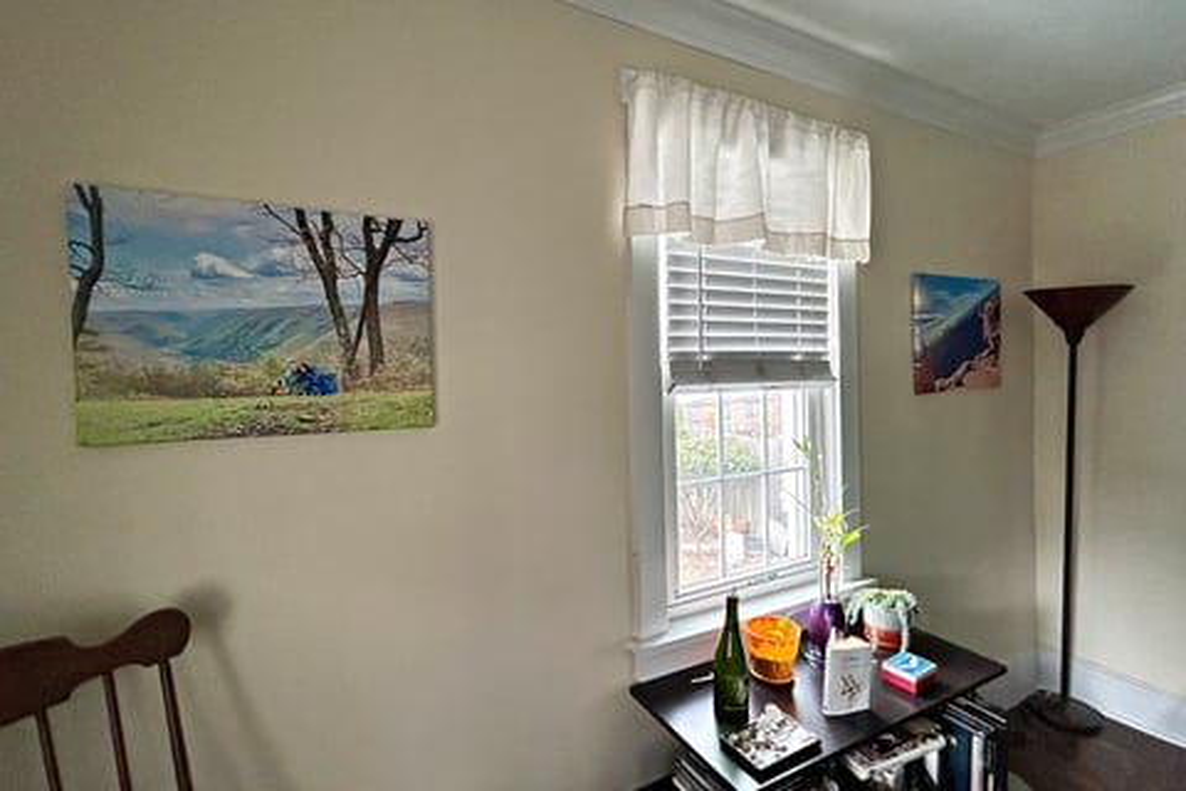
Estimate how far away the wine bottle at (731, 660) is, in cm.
135.3
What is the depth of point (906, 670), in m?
1.458
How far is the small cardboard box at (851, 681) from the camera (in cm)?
133.5
